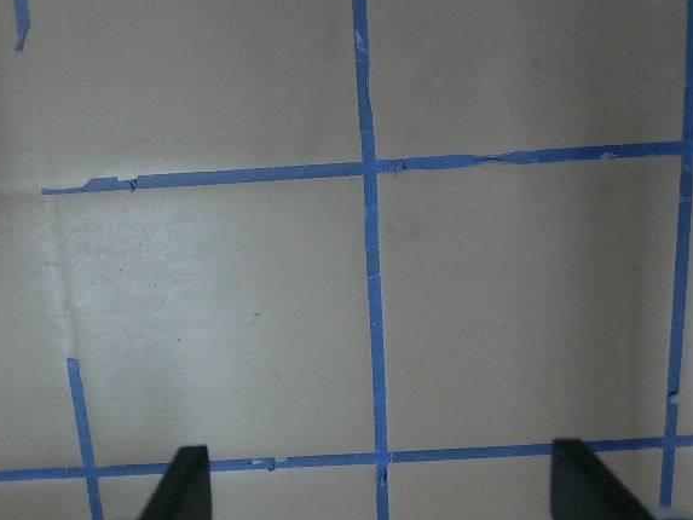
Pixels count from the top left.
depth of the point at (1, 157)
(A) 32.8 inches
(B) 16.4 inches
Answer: B
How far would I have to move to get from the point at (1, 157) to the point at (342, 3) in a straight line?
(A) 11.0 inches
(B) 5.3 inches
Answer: A
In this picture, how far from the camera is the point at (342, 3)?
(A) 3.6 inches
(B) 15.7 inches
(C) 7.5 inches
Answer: B
